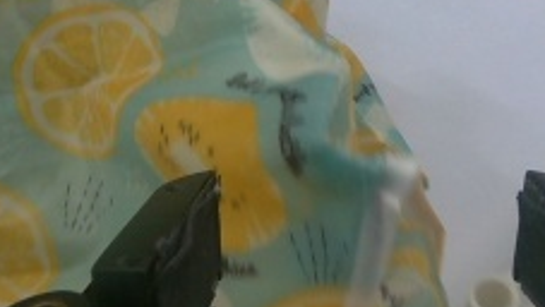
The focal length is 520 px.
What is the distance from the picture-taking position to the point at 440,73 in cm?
29.2

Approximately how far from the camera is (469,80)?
0.284 metres

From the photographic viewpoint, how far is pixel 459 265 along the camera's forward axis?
0.707 ft

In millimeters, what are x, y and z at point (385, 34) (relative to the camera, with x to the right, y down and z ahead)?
(71, -74, 323)

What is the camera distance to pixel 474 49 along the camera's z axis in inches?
11.79

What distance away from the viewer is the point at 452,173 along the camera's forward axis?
0.246 m

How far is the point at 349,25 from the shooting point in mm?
336

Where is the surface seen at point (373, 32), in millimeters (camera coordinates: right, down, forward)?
(64, -76, 326)

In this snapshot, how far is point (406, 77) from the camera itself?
0.294 meters

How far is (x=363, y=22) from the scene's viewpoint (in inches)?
13.15

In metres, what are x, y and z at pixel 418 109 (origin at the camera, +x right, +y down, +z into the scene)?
(0.080, -0.024, 0.277)

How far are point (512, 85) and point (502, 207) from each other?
8.2 cm

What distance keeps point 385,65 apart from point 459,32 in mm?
53

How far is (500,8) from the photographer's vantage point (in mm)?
319
